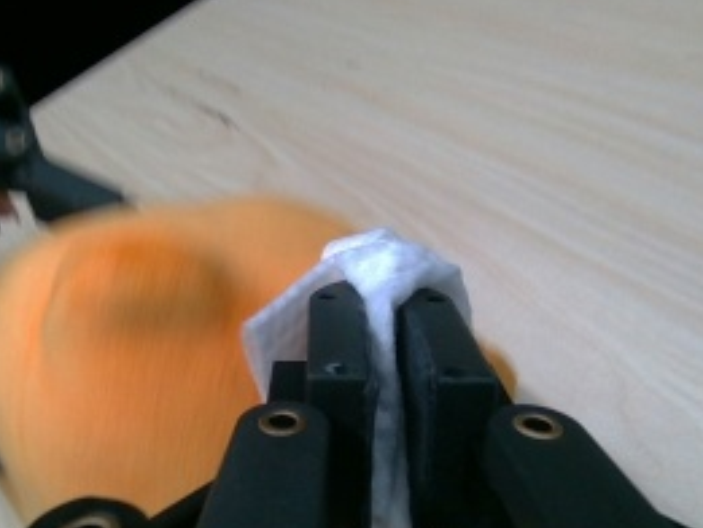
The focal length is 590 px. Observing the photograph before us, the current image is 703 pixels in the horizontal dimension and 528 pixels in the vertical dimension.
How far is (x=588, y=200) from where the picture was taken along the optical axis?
0.809 feet

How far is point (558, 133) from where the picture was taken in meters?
0.279

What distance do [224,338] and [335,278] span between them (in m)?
0.027

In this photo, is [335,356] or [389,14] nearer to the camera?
[335,356]

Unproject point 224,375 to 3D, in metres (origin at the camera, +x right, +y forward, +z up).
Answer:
(-0.025, 0.112, -0.022)

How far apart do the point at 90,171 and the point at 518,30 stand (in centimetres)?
27.8

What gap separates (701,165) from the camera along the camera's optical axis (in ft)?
0.797

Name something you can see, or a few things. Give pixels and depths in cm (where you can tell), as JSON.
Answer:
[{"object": "wipe", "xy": [375, 259]}, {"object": "plush", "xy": [122, 354], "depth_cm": 10.5}]

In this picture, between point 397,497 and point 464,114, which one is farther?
point 464,114

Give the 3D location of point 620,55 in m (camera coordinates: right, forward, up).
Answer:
(0.134, 0.305, 0.104)

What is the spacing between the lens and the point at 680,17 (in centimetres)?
31.3

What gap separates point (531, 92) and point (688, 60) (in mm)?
70

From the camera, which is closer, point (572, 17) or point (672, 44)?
point (672, 44)

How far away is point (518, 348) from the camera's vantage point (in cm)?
20.8

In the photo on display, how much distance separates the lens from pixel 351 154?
31.1 cm

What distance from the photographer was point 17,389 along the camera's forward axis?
12.1 centimetres

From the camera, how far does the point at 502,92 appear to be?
312 millimetres

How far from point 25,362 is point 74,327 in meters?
0.015
